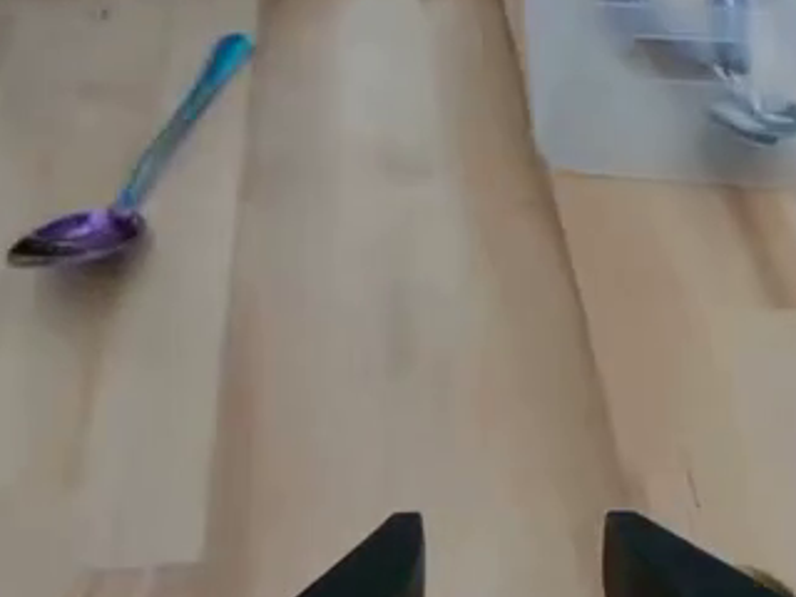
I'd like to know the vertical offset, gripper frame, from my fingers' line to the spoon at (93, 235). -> 0.2 inches up
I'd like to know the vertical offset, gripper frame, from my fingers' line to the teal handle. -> 3.2 inches up
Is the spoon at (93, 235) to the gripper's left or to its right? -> left
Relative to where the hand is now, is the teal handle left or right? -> left
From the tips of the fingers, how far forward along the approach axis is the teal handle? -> about 14.7 inches
